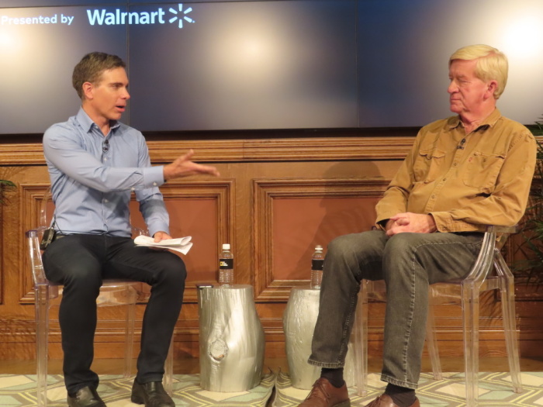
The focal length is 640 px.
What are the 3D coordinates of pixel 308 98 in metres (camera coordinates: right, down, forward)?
(0.20, -0.58, 3.51)

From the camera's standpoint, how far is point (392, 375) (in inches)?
82.0

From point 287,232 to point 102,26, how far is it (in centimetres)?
155

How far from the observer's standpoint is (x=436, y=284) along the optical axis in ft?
8.00

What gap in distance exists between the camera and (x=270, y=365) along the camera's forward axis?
10.3 ft

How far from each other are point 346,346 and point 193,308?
1.21m

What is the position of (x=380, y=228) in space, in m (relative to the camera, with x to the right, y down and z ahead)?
(0.44, 0.10, 2.61)

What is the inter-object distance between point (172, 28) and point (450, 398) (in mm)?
2377

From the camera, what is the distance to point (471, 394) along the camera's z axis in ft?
7.57

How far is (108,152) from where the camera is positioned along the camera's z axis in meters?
2.69

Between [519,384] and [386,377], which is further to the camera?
[519,384]

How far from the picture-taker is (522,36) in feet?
11.5

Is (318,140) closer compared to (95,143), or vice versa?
(95,143)

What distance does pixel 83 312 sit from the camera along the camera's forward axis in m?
2.30

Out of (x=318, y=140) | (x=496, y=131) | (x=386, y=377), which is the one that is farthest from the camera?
(x=318, y=140)

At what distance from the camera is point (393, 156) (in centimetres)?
329

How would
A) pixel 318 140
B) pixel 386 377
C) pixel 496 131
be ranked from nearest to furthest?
pixel 386 377 → pixel 496 131 → pixel 318 140

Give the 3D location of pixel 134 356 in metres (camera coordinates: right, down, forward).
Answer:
(-0.69, 0.77, 3.25)

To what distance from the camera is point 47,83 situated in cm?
358

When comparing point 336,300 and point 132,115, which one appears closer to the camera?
point 336,300

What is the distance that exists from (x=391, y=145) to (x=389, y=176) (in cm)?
16

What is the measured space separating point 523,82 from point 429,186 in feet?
4.36

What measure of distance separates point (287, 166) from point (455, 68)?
1.05 meters
